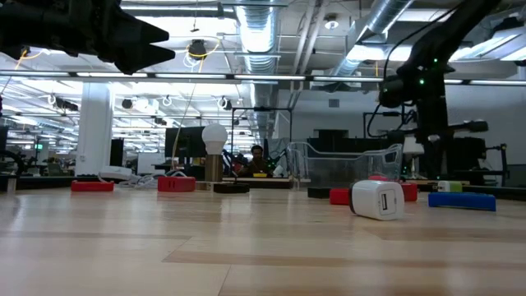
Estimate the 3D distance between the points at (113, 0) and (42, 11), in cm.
10.1
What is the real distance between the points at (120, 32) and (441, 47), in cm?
57.2
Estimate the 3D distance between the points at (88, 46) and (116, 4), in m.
0.070
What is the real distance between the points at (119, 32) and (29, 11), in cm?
11.9
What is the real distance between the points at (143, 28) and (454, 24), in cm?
56.3
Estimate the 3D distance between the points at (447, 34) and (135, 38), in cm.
56.4
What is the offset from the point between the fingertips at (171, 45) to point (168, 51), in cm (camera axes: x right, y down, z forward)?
-1.4, -0.2, 2.9
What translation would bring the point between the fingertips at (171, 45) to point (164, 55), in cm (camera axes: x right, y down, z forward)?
-2.0, 0.5, 2.8
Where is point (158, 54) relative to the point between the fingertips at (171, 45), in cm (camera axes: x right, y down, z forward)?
-3.0, 0.4, 2.7
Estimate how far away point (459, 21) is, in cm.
51.6
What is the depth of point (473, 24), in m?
0.516
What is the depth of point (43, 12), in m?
0.347
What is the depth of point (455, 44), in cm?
54.2
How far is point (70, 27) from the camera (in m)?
0.353
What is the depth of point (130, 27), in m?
0.351
